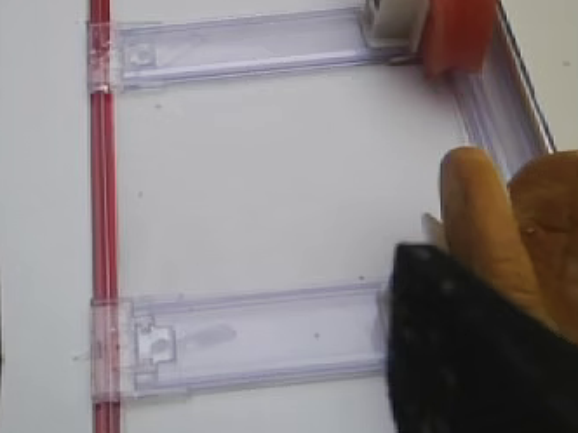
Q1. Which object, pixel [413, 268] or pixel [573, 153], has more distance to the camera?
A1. Pixel [573, 153].

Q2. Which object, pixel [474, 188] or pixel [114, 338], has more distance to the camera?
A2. Pixel [114, 338].

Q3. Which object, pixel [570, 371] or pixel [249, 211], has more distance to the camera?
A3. Pixel [249, 211].

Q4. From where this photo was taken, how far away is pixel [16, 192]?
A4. ~14.3 inches.

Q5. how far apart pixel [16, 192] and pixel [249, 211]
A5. ~4.0 inches.

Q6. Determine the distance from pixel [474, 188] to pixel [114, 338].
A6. ~6.0 inches.

